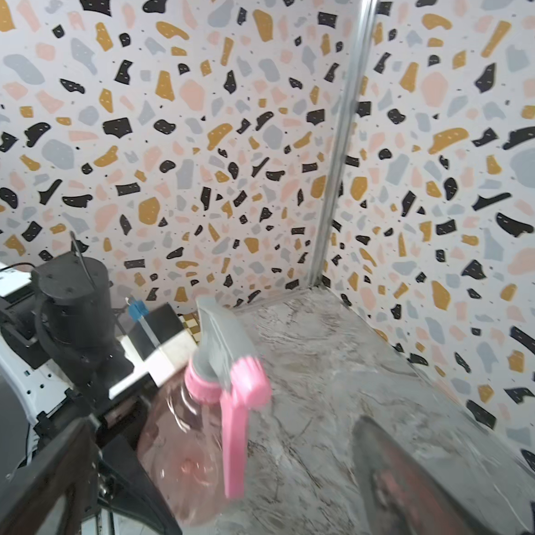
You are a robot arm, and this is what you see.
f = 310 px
sideways move needed to align with the pink-and-grey spray nozzle near (x=234, y=370)? Reply in plain English.
=> From here, 0.4 centimetres to the right.
Along the gripper's pointing direction, would the pink-and-grey spray nozzle near (x=234, y=370) lie beyond a 8.1 centimetres advance? Reply YES or NO.
=> NO.
